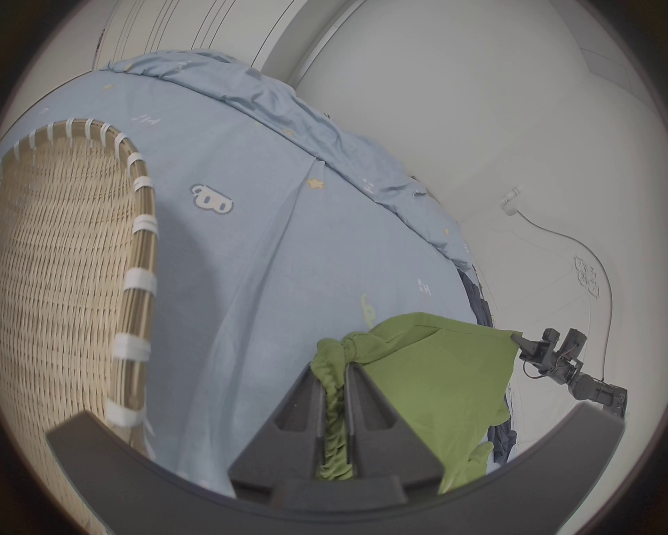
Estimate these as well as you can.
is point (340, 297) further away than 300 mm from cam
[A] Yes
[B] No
B
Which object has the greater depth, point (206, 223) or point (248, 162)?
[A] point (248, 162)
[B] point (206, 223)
A
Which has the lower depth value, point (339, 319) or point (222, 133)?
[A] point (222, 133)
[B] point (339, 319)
B
